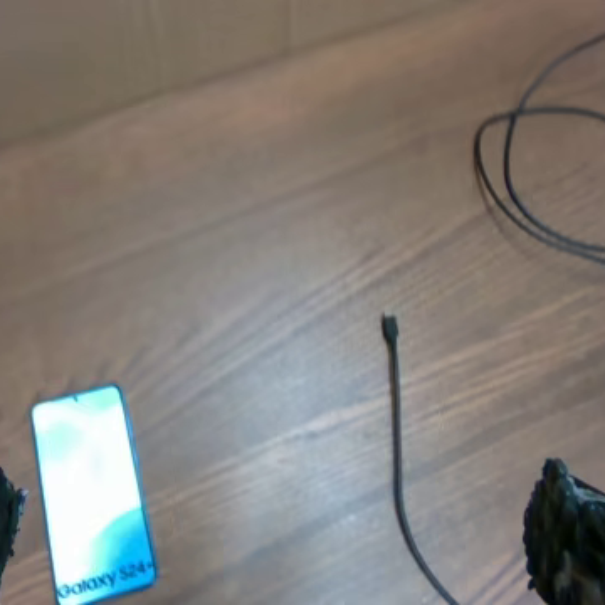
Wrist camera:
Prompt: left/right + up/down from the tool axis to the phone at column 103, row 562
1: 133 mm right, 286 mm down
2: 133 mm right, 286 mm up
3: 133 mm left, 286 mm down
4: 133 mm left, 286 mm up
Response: 3

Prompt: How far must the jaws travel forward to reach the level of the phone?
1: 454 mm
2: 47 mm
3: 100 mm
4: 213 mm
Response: 4

